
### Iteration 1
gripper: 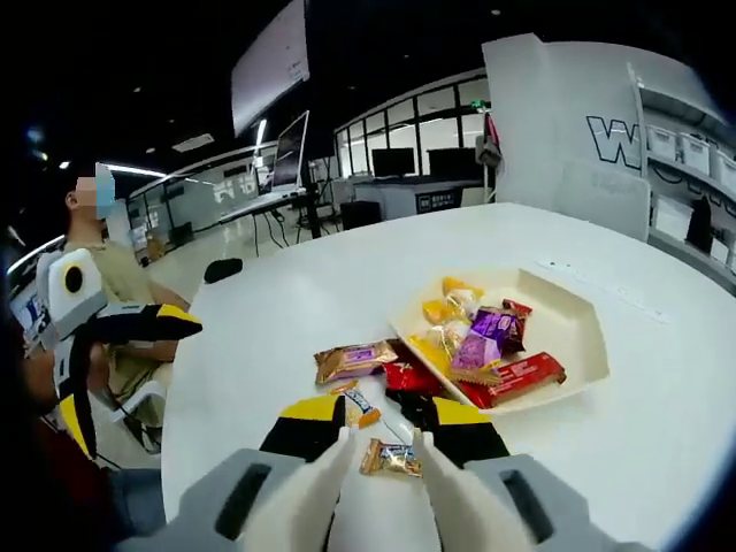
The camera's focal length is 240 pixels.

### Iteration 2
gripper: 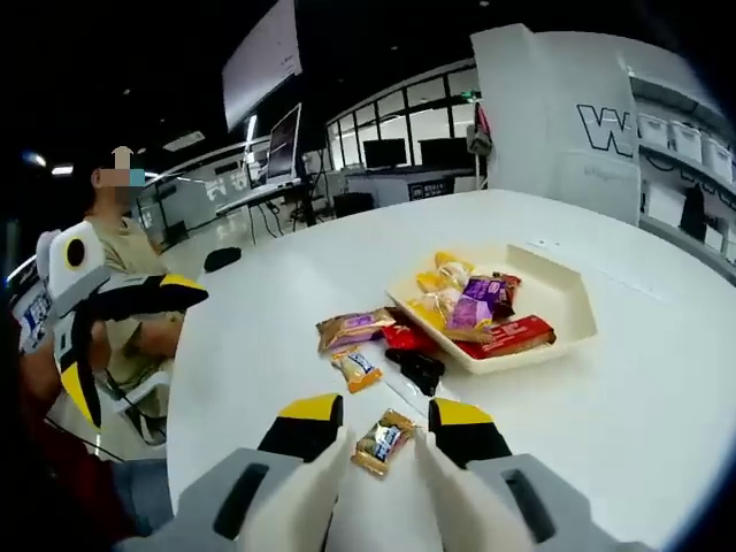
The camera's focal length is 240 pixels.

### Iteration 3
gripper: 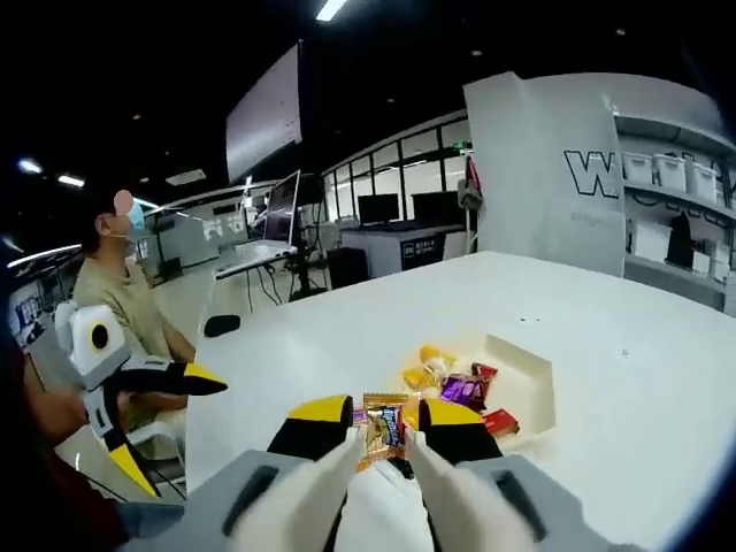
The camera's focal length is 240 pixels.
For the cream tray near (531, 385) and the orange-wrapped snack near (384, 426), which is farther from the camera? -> the cream tray
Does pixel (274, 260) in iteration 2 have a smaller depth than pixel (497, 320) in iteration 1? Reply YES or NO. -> NO
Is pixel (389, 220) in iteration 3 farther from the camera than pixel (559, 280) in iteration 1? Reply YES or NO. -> YES
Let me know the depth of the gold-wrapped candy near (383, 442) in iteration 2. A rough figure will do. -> about 13cm
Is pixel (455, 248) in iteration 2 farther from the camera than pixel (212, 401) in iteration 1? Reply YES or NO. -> YES
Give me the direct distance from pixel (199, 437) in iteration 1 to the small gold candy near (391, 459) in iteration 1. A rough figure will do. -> about 17cm
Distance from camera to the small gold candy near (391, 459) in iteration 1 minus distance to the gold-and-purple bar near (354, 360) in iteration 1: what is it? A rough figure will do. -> about -7cm
